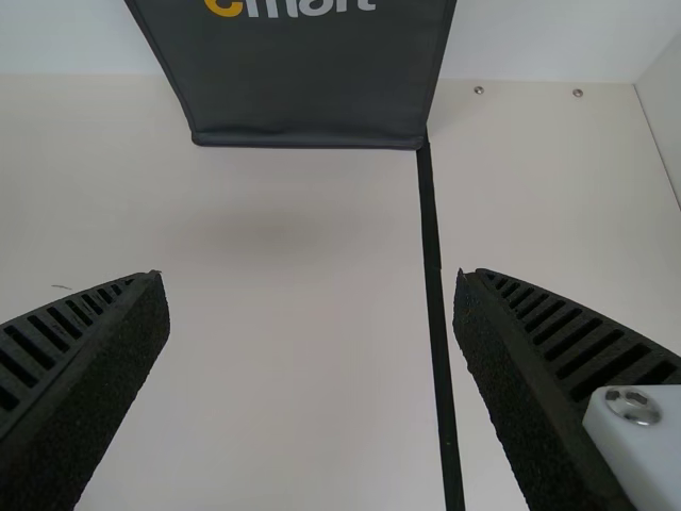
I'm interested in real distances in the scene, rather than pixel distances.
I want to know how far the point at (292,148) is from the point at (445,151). approx 19.7 cm
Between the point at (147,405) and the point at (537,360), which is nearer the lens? The point at (537,360), I think.
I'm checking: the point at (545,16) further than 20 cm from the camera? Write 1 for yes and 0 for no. 1
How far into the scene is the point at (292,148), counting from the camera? Looks like 53.7 cm.
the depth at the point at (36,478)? Maybe 6.4 cm.
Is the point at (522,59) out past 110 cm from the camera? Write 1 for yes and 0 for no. 0
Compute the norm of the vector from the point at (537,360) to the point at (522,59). Roughly 59.0 cm in a straight line.
